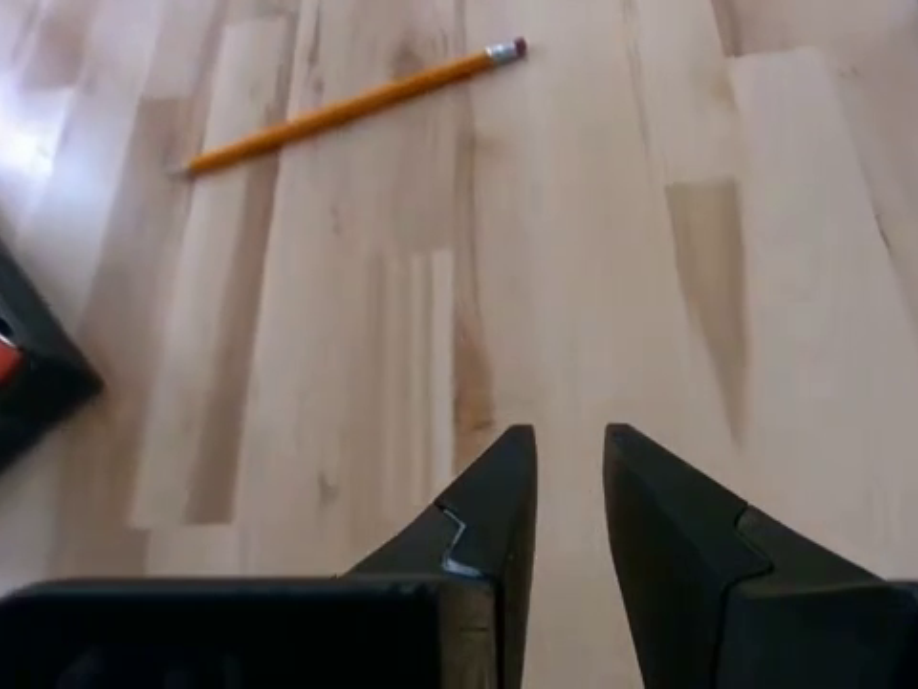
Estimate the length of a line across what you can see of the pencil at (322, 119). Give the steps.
Real size: about 19.1 cm
Edge pixels: (179, 172), (527, 44)
Size in the image = sqrt((527 - 179)^2 + (172 - 44)^2) = 371 px
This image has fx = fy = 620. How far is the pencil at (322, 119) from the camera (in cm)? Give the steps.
Depth = focal length * real size / size in the image = 620 * 19.1 / 371 = 31.9 cm
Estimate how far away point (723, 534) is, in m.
0.066
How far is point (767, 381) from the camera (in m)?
0.242
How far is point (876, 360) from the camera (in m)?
0.240
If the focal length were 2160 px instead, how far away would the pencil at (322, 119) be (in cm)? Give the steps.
Depth = focal length * real size / size in the image = 2160 * 19.1 / 371 = 111.2 cm
